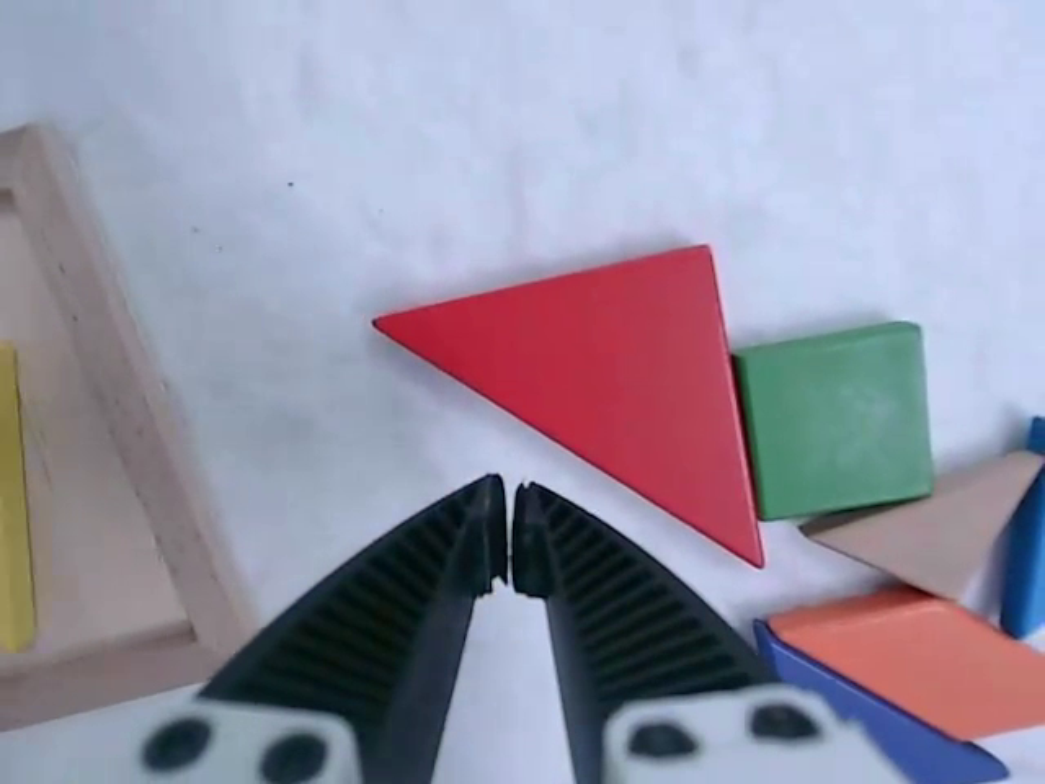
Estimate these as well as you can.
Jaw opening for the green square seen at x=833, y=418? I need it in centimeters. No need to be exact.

4 centimeters

